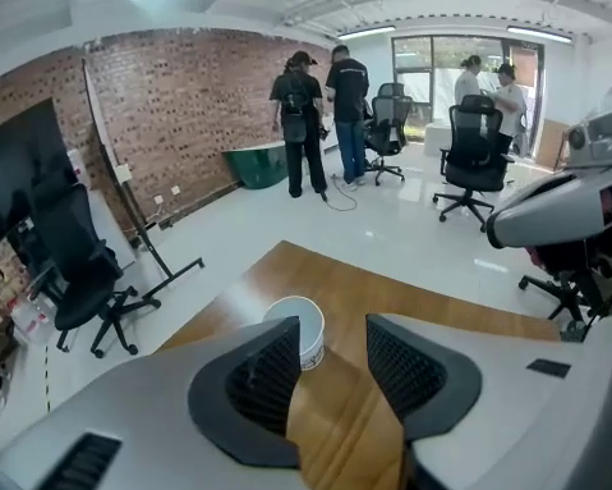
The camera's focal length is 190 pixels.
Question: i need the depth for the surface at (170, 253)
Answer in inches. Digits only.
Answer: 72.1

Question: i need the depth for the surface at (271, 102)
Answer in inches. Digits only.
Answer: 70.3

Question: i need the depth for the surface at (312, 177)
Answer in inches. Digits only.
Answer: 89.0

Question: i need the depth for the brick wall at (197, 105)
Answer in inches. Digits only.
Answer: 80.2

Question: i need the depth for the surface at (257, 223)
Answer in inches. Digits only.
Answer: 79.7

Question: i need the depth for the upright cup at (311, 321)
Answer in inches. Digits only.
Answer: 9.0

